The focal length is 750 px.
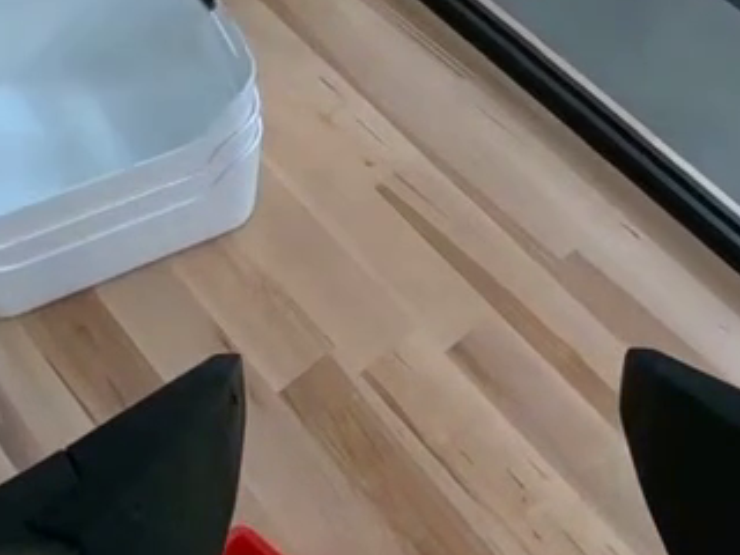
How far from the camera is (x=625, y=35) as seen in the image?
1.784 meters

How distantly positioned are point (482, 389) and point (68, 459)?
1.256 ft

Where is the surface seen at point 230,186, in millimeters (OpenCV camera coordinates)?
(-78, -51, 418)

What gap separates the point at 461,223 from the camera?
48.7 centimetres

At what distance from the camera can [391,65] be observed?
1.774 feet

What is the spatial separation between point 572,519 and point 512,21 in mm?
351

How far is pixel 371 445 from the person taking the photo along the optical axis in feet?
1.382

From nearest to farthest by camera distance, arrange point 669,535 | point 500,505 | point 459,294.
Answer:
point 669,535 → point 500,505 → point 459,294

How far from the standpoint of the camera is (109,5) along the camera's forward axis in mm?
437

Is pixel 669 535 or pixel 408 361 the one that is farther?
pixel 408 361

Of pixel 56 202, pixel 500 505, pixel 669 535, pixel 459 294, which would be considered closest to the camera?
pixel 669 535

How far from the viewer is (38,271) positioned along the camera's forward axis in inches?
15.82

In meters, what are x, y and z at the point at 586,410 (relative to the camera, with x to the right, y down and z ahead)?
(0.126, 0.077, 0.439)

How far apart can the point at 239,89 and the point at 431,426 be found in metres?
0.214

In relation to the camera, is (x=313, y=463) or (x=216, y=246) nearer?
(x=313, y=463)

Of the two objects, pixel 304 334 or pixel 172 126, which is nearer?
pixel 304 334

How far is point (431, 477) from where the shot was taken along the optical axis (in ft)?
1.365

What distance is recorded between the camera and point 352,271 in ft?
1.532

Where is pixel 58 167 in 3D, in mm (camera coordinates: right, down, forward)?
(-194, -69, 465)

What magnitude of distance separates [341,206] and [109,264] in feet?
0.482

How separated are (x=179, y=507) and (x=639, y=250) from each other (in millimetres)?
455

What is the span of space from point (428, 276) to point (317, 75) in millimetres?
173

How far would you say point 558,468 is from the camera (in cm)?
42.4
